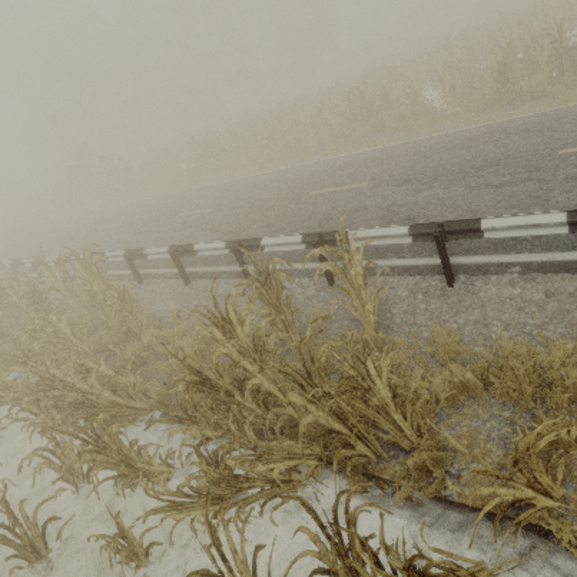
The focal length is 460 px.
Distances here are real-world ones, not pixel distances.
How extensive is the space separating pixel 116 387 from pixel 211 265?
4.13 m

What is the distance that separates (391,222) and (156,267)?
21.3 ft

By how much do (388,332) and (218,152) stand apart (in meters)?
20.6

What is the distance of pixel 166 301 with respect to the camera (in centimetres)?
1033

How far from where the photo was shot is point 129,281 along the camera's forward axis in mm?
12444

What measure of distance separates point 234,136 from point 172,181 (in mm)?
4355

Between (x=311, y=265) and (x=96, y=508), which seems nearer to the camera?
(x=96, y=508)

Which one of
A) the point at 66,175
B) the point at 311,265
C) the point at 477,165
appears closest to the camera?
the point at 311,265

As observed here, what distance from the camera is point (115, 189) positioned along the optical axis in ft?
92.0

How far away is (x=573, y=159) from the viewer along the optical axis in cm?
824

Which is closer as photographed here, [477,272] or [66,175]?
[477,272]

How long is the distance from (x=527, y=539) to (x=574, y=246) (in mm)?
3920

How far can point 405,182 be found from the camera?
10.4 meters

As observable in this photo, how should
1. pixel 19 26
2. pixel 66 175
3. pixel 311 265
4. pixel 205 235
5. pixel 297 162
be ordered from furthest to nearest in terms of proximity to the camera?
pixel 19 26
pixel 66 175
pixel 297 162
pixel 205 235
pixel 311 265

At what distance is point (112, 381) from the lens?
23.0 feet

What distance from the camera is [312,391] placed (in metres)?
4.05

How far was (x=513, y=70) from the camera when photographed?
1343cm

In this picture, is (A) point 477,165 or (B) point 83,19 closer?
(A) point 477,165

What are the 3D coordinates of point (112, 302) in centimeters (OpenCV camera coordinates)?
(-360, 25, 925)

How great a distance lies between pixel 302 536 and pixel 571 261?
15.4ft

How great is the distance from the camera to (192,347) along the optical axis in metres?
7.72
